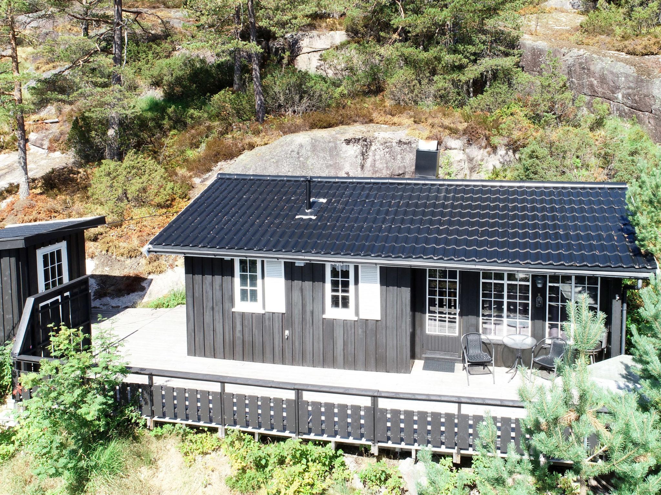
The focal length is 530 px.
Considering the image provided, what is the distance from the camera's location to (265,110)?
77.0ft

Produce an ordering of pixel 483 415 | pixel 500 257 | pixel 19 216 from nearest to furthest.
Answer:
1. pixel 483 415
2. pixel 500 257
3. pixel 19 216

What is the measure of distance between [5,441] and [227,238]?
16.3ft

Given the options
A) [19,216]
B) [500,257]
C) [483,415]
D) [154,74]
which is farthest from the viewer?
[154,74]

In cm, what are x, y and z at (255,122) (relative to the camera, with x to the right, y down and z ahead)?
(-325, -540, 2283)

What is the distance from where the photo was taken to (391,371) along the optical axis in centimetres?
970

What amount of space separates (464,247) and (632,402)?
4.52 meters

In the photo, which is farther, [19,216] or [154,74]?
[154,74]

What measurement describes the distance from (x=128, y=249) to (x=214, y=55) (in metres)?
14.6

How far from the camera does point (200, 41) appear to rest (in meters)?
22.2

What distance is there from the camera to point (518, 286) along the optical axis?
31.4 feet

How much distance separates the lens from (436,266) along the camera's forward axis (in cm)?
893

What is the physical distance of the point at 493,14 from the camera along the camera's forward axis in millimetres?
22531

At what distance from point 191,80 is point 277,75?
5.35m

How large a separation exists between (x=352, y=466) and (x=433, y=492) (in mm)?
2700

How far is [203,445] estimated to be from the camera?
822 cm

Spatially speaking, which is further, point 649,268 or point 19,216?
point 19,216

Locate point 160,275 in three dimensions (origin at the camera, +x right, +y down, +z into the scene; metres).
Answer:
(-5.38, 0.87, 16.73)

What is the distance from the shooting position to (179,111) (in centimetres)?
2453

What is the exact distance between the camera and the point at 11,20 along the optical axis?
18594mm

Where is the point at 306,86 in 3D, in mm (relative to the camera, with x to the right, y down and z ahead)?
(-1069, -7074, 23219)

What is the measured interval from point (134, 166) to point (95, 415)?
13825mm
